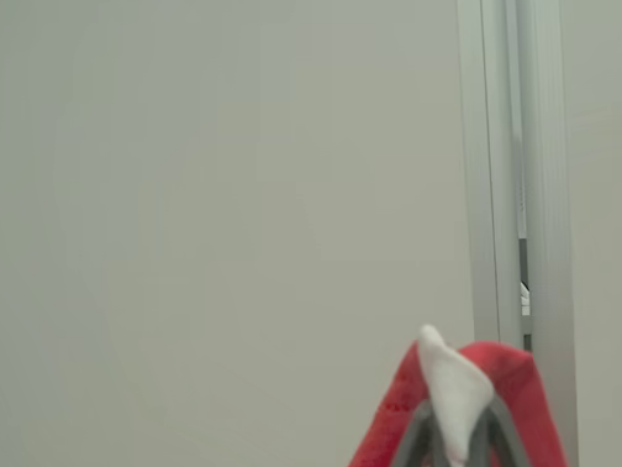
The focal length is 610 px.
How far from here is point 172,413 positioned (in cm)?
56.0

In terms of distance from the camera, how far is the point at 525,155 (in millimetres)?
447

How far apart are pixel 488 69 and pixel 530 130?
0.186 feet

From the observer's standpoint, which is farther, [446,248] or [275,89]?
[275,89]

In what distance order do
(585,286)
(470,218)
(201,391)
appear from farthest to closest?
(201,391) → (470,218) → (585,286)

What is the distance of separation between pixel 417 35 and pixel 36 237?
40.5 cm

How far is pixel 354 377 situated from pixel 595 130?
261mm

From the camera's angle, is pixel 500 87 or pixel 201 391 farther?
pixel 201 391

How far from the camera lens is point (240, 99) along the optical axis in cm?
56.8

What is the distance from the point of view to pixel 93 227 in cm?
62.5

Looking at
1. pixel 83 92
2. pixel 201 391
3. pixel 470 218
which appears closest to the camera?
pixel 470 218

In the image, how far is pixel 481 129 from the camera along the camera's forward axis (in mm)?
465

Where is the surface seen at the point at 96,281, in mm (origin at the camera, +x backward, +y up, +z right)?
(-617, -47, -192)

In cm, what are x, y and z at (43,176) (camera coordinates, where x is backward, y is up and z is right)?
(-65.9, 4.8, -24.4)

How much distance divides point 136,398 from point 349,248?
24.5cm

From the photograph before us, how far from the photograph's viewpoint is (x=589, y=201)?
0.42m

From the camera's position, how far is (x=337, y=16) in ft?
1.75

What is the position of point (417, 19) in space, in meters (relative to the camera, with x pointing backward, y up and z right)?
(-0.500, 0.163, 0.084)

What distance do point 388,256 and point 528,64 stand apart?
6.90 inches

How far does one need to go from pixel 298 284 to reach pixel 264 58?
0.19m

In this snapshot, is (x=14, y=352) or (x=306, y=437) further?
(x=14, y=352)

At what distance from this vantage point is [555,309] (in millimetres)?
422

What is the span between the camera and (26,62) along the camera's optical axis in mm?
684
